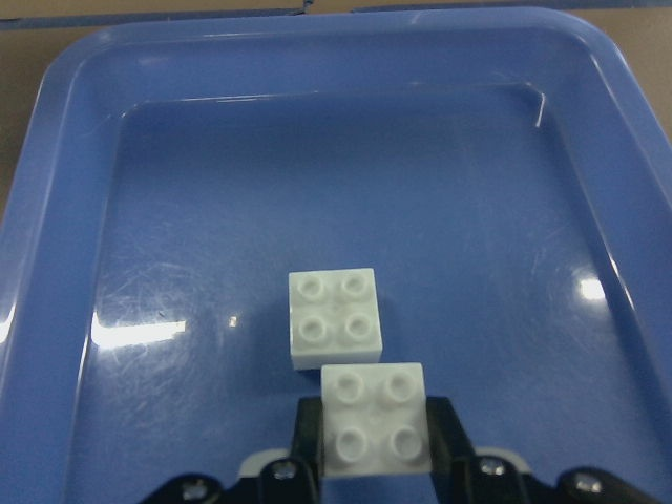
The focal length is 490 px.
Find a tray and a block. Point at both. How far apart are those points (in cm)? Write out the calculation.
Tray: pixel (473, 154), depth: about 23.7 cm
Block: pixel (334, 322), depth: about 17.3 cm
Offset in the image plane: about 9.9 cm
Depth offset = 23.7 - 17.3 = 6.4 cm
Total distance = sqrt(offset in the image plane^2 + depth offset^2) = sqrt(9.9^2 + 6.4^2) = 11.8 cm
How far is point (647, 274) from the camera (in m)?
0.191
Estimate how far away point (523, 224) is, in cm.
21.9
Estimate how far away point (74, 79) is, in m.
0.220
